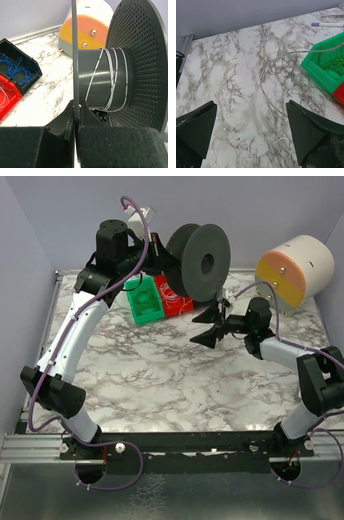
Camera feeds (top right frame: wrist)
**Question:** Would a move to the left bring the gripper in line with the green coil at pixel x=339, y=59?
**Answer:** No

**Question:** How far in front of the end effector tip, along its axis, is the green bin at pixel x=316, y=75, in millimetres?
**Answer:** 166

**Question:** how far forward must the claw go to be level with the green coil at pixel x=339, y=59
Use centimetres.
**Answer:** 23.6

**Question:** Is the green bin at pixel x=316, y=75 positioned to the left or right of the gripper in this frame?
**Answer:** right

